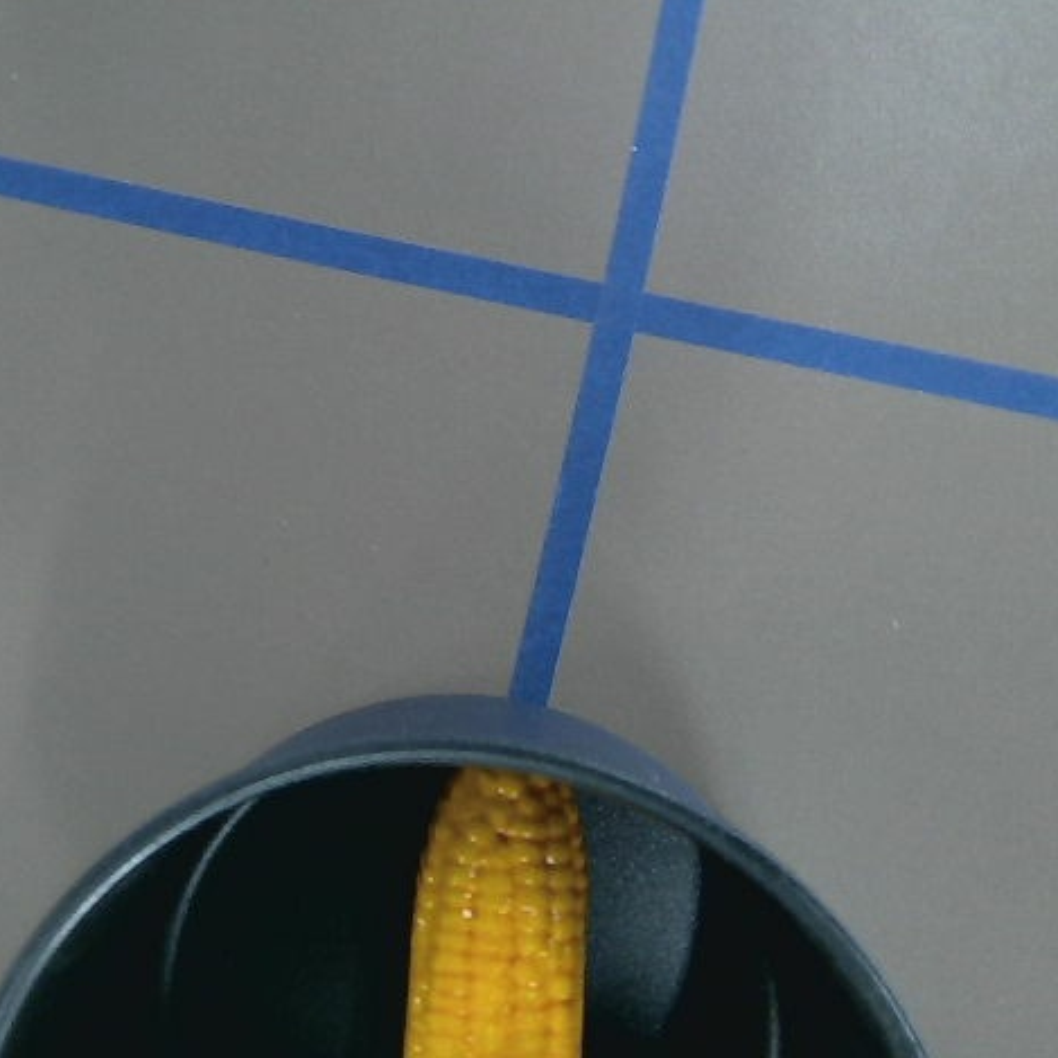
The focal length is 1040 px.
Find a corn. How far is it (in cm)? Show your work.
Pixel: (499, 917)
Endpoints: (415, 910), (586, 920)
Apparent size = sqrt((586 - 415)**2 + (920 - 910)**2) = 171 px
Actual size ~ 3.8 cm
Depth = focal length * actual size / apparent size = 1040 * 3.8 / 171 = 23.1 cm
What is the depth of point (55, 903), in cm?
26.6
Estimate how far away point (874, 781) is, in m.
0.252
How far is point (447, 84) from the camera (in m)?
0.260
